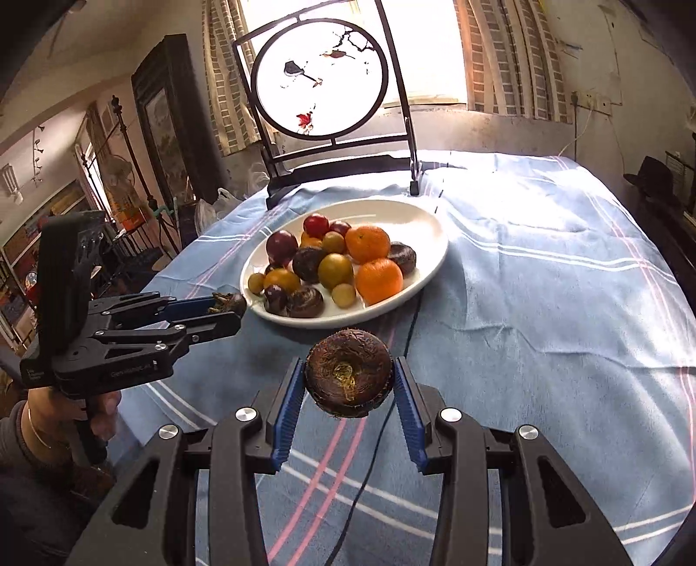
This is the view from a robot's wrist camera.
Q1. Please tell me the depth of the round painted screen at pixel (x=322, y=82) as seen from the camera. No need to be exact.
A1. 43 centimeters.

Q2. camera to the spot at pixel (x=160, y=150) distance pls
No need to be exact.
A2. 132 centimeters.

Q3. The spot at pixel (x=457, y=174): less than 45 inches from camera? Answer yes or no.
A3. Yes.

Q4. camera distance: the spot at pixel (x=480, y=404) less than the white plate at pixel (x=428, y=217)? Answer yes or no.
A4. Yes.

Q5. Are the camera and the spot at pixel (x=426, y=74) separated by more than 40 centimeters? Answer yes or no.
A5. Yes.

